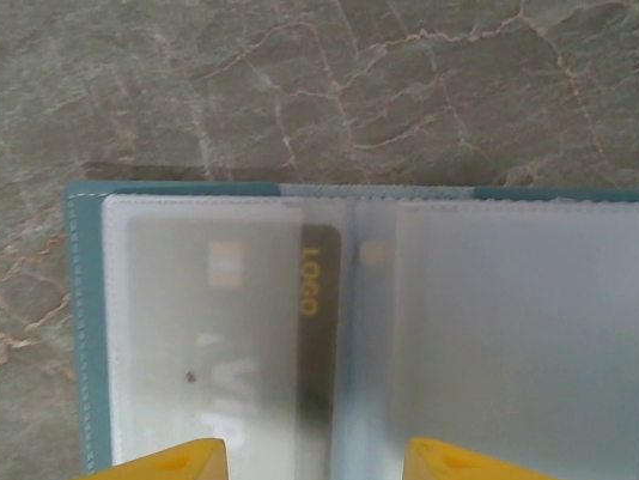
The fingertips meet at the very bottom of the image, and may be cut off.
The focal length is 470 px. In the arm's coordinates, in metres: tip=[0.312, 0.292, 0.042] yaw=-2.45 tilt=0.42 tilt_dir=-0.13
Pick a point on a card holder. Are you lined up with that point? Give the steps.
Card holder: pixel (387, 359)
Going straight down, the gripper lands at: (335, 425)
Error right in the picture ~ 0.011 m
Error up in the picture ~ 0.017 m
Picture right, in the arm's axes = (cos(yaw), sin(yaw)) = (cos(-2.45), sin(-2.45)) = (-0.770, -0.638)
Picture up, in the arm's axes = (-sin(yaw), cos(yaw)) = (0.638, -0.770)
Move = error right * picture right + error up * picture up = 0.011 * (-0.770, -0.638) + 0.017 * (0.638, -0.770) = (0.002, -0.020) m
New position = tip + move = (0.312, 0.292) + (0.002, -0.020) = (0.314, 0.272) m
Length of the move = sqrt(0.002**2 + (-0.020)**2) = 0.02010 m
Lined up (within 0.02 m)? 0.02010 >= 0.02, so no
